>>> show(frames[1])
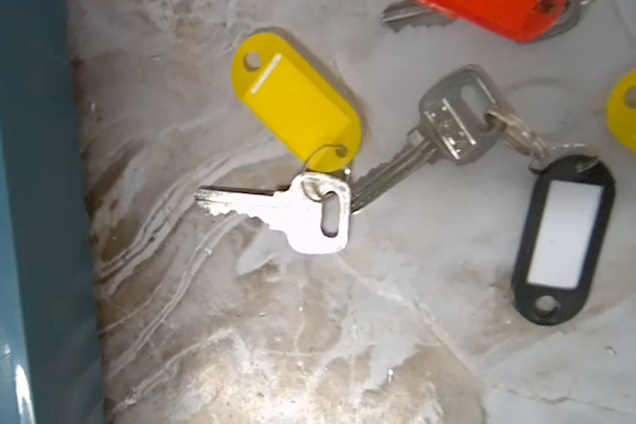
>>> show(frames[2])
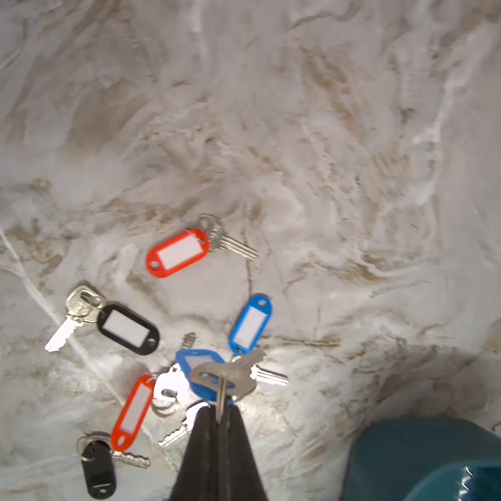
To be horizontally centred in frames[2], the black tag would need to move right.
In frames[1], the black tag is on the right.
